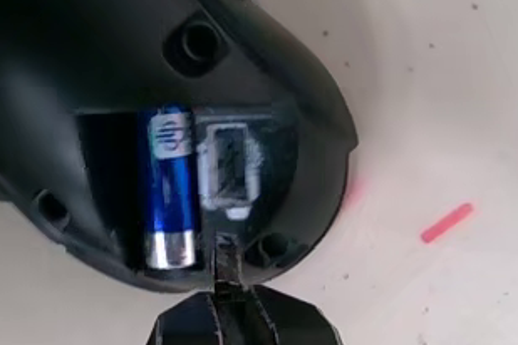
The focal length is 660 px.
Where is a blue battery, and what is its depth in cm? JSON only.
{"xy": [166, 128], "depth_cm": 12.1}
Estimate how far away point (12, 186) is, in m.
0.135
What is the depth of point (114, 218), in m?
0.132
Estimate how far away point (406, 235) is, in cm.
13.9
